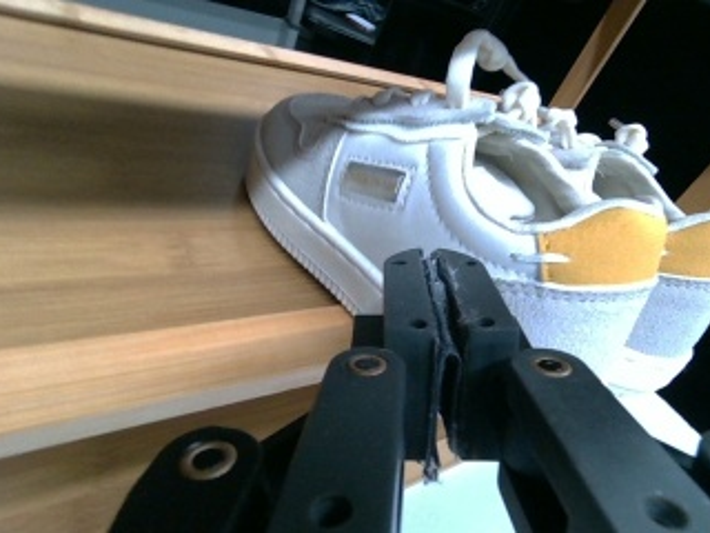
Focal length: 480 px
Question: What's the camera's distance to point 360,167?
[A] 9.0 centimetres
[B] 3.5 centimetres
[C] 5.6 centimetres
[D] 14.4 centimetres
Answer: D

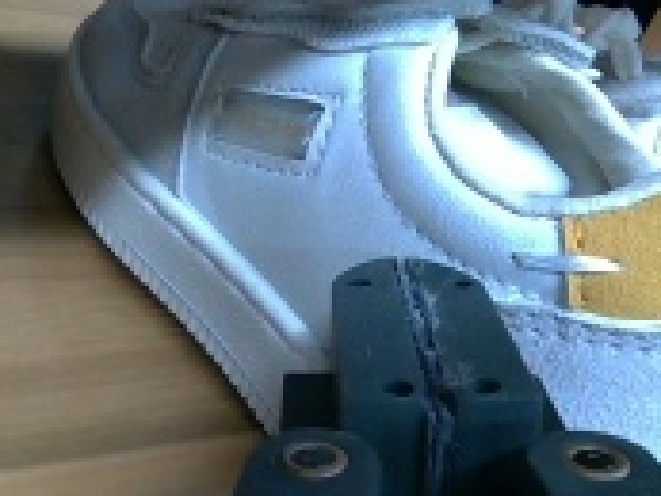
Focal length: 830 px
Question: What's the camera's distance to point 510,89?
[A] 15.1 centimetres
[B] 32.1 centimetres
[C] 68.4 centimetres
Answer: A

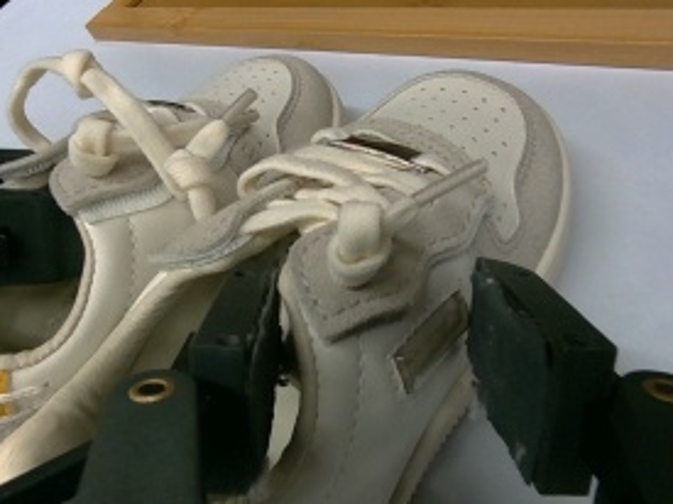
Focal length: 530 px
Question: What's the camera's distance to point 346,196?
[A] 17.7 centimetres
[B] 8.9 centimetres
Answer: B

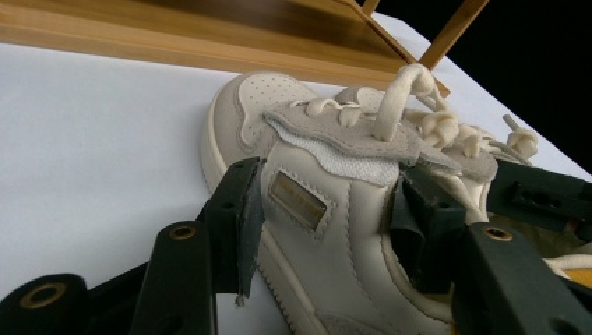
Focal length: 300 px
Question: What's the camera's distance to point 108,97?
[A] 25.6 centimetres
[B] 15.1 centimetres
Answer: B

